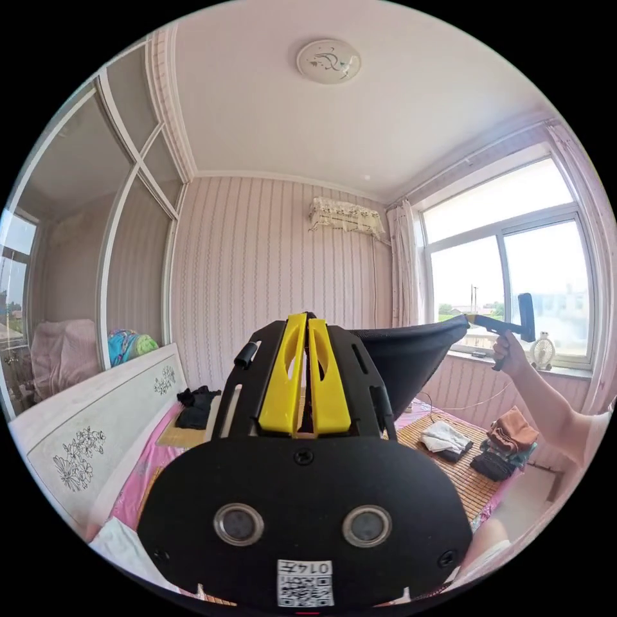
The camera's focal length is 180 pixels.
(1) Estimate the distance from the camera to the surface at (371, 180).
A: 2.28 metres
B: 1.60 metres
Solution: A
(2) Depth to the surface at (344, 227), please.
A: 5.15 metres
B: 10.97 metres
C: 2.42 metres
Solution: C
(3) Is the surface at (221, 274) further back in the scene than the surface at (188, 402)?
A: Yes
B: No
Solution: A
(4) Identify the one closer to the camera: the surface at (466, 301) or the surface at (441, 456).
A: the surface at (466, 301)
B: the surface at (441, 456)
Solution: B
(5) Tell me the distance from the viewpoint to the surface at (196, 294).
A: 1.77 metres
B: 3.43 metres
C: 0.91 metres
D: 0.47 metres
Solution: A
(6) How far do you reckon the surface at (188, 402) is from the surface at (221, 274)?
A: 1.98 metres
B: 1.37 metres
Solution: B
